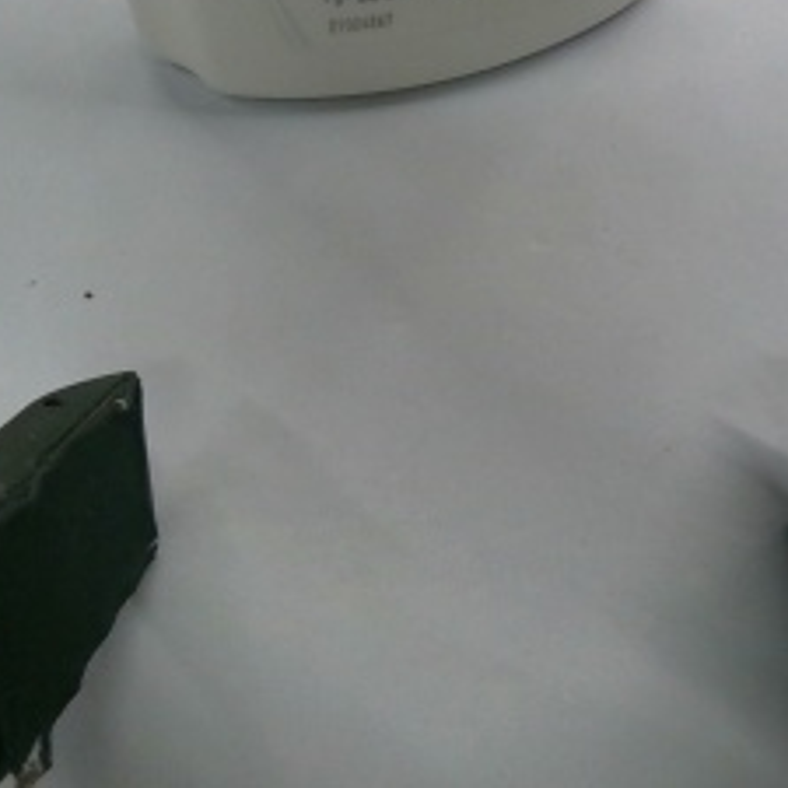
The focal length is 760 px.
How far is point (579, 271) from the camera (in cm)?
11.8
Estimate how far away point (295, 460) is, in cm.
10.5
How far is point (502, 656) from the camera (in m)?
0.094
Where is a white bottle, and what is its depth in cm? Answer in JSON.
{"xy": [292, 22], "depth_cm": 11.6}
